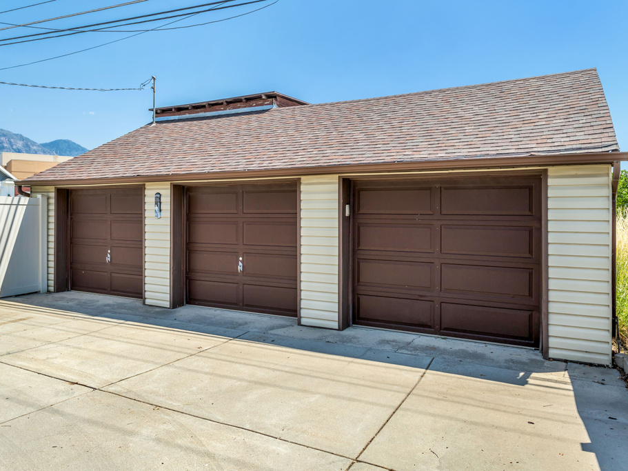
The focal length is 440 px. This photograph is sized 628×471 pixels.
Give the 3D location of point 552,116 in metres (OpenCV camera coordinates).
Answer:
(3.47, -1.74, 6.46)

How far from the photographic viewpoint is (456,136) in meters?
6.62

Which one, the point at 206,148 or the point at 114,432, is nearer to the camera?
the point at 114,432

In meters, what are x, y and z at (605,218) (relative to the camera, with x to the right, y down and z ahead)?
(3.37, -0.20, 5.12)

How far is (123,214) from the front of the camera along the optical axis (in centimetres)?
913

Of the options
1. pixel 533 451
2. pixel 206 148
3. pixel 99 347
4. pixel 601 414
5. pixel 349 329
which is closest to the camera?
pixel 533 451

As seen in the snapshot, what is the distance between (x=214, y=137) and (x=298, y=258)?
13.3 ft

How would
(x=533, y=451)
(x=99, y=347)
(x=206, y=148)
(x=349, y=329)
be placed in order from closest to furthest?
(x=533, y=451), (x=99, y=347), (x=349, y=329), (x=206, y=148)

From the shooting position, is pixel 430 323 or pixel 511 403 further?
pixel 430 323

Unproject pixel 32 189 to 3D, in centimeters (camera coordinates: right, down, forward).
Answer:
(-632, -102, 996)

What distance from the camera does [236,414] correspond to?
3795 mm

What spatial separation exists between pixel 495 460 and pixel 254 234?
5.49 meters

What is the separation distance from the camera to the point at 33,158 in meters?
37.5

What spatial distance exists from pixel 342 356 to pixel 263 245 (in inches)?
113

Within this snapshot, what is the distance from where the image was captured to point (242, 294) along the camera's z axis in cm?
798

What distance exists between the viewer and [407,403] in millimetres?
4074

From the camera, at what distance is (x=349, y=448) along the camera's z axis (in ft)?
10.6

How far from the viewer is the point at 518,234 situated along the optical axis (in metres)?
5.88

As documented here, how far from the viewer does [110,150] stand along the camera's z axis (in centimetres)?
1062

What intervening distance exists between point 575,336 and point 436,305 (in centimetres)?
176

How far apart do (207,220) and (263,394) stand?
4661 mm

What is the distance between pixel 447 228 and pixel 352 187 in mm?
1596

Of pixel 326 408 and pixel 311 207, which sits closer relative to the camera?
pixel 326 408
